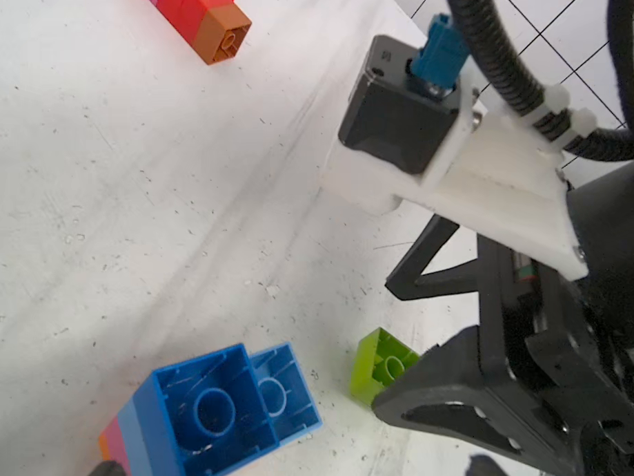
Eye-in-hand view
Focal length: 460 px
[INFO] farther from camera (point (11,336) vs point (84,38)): point (84,38)
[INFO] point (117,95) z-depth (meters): 0.26
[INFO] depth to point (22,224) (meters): 0.19
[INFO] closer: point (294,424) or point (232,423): point (232,423)
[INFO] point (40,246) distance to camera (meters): 0.19
